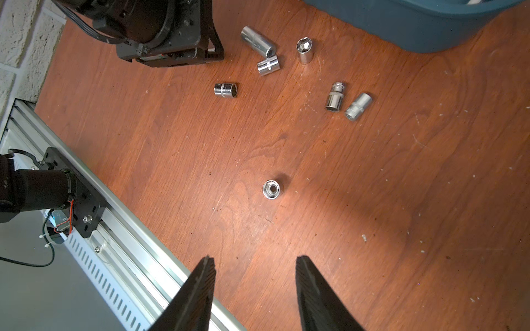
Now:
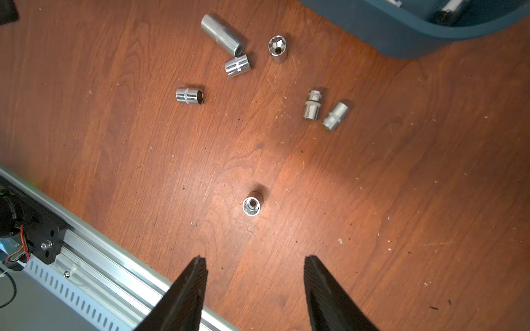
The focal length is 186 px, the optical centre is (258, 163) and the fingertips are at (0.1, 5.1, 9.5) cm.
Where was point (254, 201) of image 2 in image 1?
[274, 187]
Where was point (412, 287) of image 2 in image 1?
[454, 301]
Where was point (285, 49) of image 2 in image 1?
[311, 49]
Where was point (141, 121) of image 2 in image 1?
[182, 114]
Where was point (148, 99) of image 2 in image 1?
[190, 96]
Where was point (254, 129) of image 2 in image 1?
[279, 121]
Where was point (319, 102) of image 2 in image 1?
[342, 93]
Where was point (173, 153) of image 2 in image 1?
[204, 142]
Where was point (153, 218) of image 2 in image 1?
[179, 202]
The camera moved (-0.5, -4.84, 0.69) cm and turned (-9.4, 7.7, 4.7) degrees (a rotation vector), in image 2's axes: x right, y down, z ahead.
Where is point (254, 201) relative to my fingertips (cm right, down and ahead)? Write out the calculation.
In image 1: (274, 187)
Lens distortion: small
Without the rotation = (274, 187) rotated by (9.4, -7.7, -4.7) degrees = (250, 156)
Disparity in y = 156 − 201 = -45 px
Pixels from centre = 156 − 163 = -7 px
Depth = (focal length × move down − pixels from centre × move ahead) ÷ disparity = (186 × (-4.84) − (-7) × 0.69) ÷ (-45) = (-900.24 − (-4.83)) ÷ (-45) = -895.41 ÷ (-45) = 19.9 cm
Right of the camera ≈ -0.4 cm
Down from the camera ≈ 3.8 cm
From the fingertips = (right, down, depth) − fingertips = (-0.4, 3.8, 19.9) − (0.1, 5.1, 9.5) = (-0.5, -1.3, 10.4) cm
Between the fingers? no
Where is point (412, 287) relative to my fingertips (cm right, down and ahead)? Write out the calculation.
In image 1: (454, 301)
Lens distortion: small
Without the rotation = (454, 301) rotated by (9.4, -7.7, -4.7) degrees = (401, 235)
Disparity in y = 235 − 287 = -52 px
Pixels from centre = 235 − 163 = 72 px
Depth = (focal length × move down − pixels from centre × move ahead) ÷ disparity = (186 × (-4.84) − 72 × 0.69) ÷ (-52) = (-900.24 − 49.68) ÷ (-52) = -949.92 ÷ (-52) = 18.3 cm
Right of the camera ≈ 15.3 cm
Down from the camera ≈ 11.4 cm
From the fingertips = (right, down, depth) − fingertips = (15.3, 11.4, 18.3) − (0.1, 5.1, 9.5) = (15.2, 6.3, 8.8) cm
Between the fingers? no
